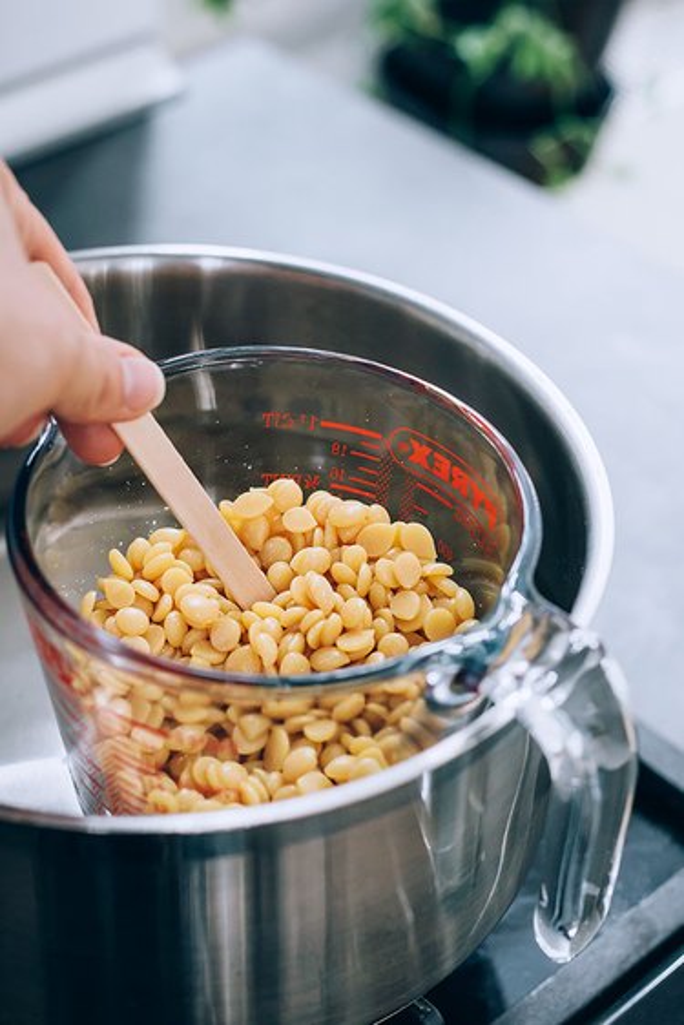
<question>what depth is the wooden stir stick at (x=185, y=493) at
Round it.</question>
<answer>48 centimetres.</answer>
